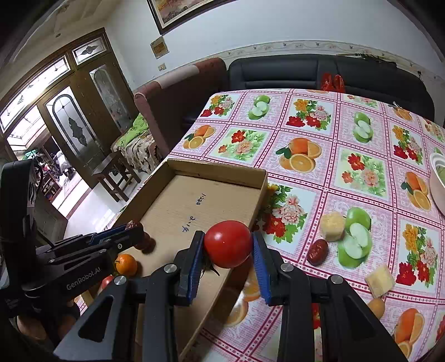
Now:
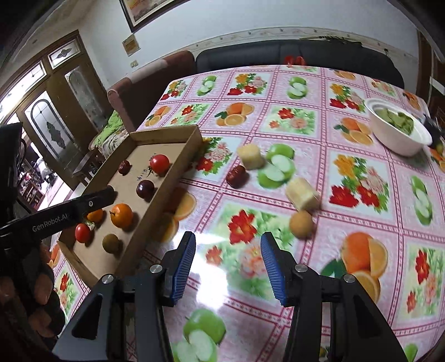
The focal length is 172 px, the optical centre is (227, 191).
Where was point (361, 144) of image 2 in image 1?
[423, 209]
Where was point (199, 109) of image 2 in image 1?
[254, 138]
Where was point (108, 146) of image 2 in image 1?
[132, 150]
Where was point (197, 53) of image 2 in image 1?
[230, 61]
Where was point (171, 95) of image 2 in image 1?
[214, 112]
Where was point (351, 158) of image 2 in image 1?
[416, 228]
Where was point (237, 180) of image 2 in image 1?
[319, 259]
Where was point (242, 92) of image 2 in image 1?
[304, 124]
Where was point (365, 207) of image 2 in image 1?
[419, 282]
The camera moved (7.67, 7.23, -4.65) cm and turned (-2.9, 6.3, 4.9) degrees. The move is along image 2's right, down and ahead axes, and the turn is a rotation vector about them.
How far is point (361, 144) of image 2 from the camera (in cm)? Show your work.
Match in image 1: (423, 209)
Lens distortion: too large to triangulate
Depth ≈ 20.9 cm
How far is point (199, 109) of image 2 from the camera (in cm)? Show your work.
Match in image 1: (254, 138)
Lens distortion: too large to triangulate
Depth ≈ 38.4 cm
